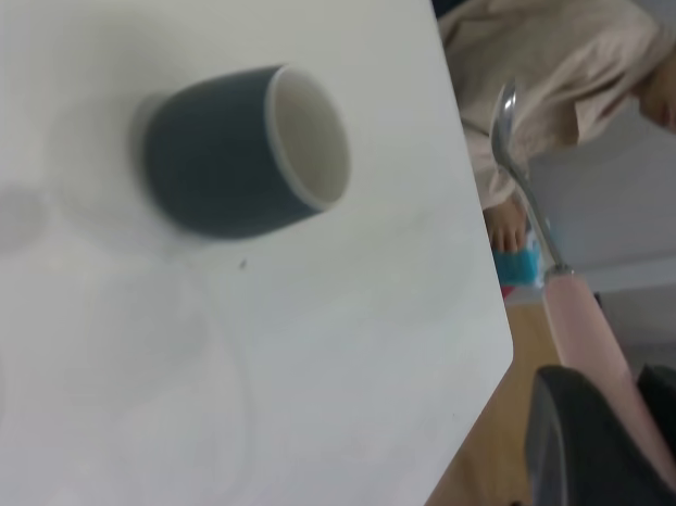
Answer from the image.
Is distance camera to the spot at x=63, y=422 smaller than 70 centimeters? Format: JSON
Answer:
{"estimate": true}
